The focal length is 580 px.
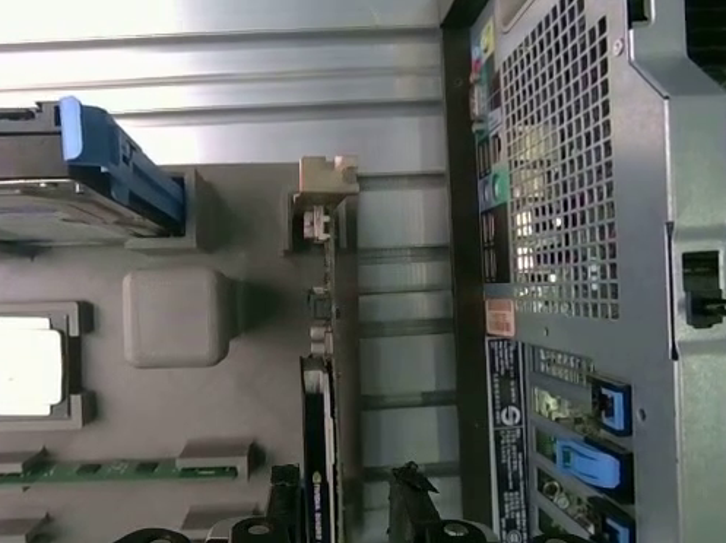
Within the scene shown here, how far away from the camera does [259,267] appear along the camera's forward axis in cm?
30.5

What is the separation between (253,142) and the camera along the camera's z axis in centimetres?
31.2

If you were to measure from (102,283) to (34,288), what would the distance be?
3.6cm

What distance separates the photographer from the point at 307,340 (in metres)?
0.306

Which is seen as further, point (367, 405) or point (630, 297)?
point (367, 405)

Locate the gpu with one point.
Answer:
(316,456)

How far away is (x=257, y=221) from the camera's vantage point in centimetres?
30.5

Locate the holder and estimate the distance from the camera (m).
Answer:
(8, 536), 0.261 m

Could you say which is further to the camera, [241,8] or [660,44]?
[241,8]

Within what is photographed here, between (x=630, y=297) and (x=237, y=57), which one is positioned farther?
(x=237, y=57)

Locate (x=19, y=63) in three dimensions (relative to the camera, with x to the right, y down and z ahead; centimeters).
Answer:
(-18.5, -11.3, 30.2)

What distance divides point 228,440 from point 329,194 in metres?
0.168

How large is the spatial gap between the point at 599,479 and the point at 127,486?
230mm

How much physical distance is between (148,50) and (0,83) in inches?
3.22

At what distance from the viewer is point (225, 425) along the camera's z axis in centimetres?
29.9

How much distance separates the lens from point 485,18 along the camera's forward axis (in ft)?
0.934

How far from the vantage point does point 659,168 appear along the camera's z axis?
0.156m

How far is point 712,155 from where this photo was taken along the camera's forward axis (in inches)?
6.07

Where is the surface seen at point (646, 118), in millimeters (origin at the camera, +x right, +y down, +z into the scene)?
(76, -41, 162)
